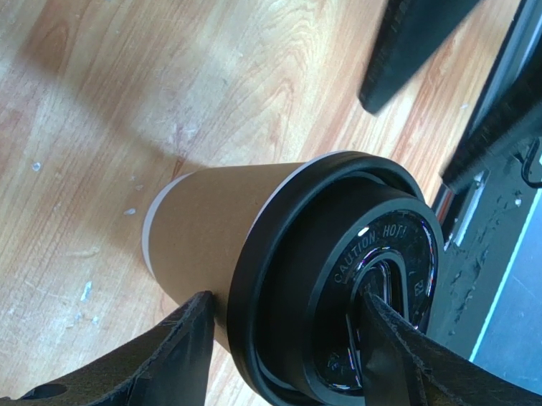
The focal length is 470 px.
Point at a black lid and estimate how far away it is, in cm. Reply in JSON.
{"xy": [343, 239], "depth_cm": 12.9}
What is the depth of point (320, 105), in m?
0.257
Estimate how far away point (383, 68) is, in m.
0.135
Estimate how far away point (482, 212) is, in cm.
40.3
